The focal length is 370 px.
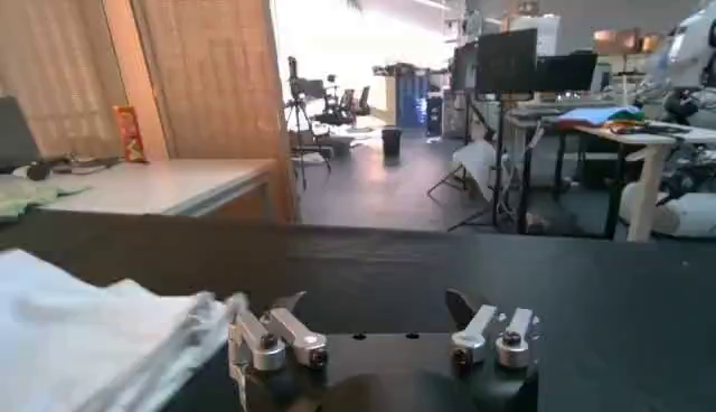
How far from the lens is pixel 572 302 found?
405mm

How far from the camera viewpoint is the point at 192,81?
1.457 m

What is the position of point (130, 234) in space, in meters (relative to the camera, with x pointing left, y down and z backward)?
(0.434, 0.044, -0.680)

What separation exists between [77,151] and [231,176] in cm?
124.7

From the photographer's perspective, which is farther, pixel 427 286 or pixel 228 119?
pixel 228 119

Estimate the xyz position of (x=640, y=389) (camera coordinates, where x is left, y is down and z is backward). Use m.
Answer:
(-0.227, 0.144, -0.292)

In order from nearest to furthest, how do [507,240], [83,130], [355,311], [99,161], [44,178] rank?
[355,311]
[507,240]
[44,178]
[99,161]
[83,130]

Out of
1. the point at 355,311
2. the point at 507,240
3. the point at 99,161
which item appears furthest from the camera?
the point at 99,161

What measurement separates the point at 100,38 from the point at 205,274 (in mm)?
1796

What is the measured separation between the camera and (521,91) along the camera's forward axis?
2.036 m

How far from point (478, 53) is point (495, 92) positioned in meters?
0.248

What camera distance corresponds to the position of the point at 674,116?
2187 mm

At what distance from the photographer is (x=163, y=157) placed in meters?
1.575

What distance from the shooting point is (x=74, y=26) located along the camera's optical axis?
1.663 m

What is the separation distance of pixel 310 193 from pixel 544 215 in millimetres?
2184

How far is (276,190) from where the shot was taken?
1311 millimetres

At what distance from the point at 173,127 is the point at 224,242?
3.757ft

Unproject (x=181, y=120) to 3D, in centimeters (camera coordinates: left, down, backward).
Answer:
(75.2, -38.0, -152.2)

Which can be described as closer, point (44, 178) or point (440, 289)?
point (440, 289)

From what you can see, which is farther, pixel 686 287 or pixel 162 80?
pixel 162 80

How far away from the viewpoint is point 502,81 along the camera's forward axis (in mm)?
2082

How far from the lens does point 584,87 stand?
12.082 ft

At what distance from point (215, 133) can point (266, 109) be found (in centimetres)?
25.9
